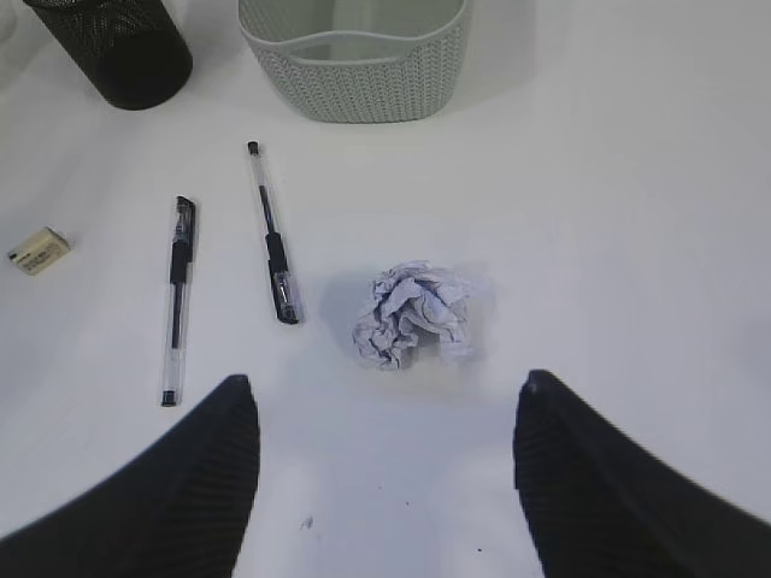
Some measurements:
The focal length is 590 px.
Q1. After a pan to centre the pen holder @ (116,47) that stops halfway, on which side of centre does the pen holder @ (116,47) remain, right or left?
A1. left

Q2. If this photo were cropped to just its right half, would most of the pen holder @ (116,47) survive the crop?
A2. no

